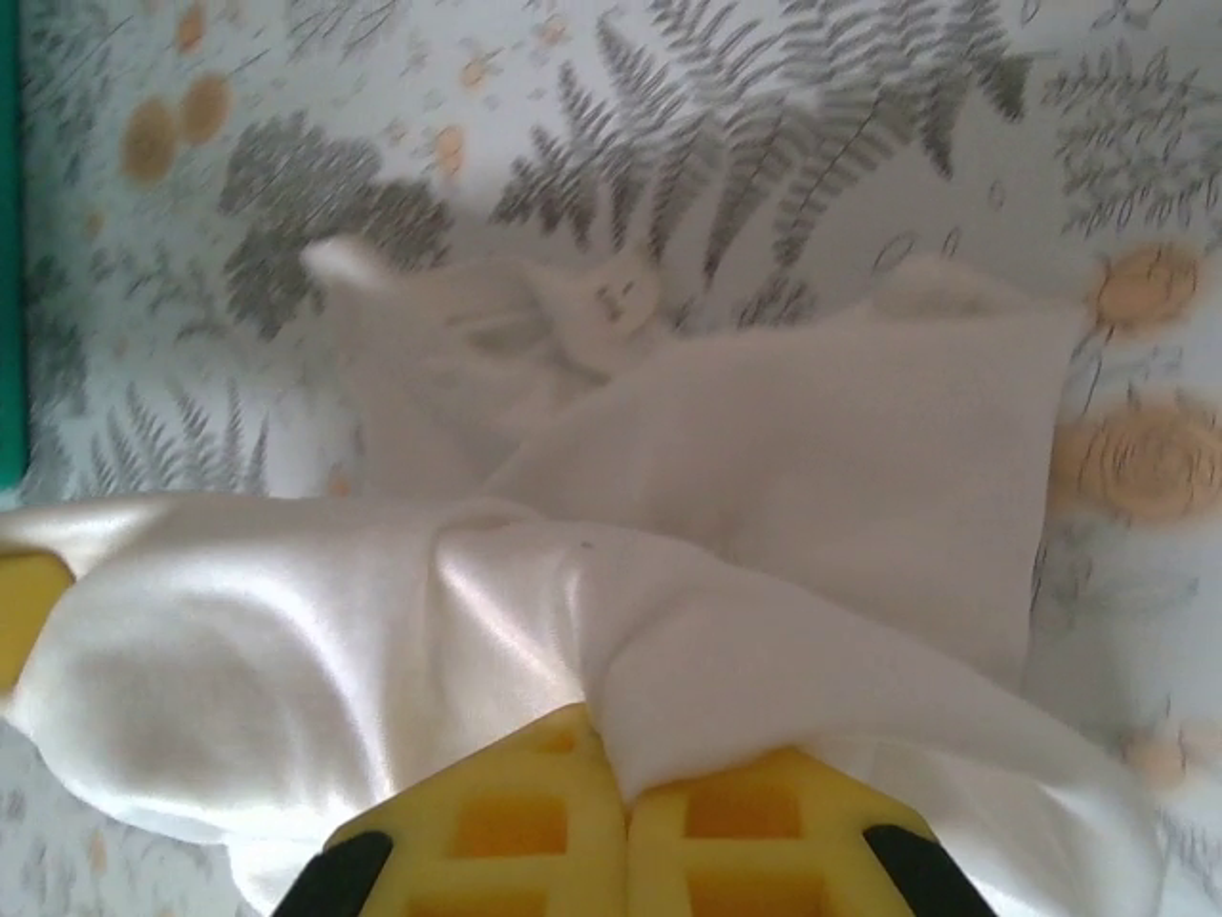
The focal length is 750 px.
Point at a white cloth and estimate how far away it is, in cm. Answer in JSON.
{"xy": [252, 667], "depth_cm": 14.3}
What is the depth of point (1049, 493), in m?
0.176
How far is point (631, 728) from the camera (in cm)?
8.0
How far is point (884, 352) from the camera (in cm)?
17.6
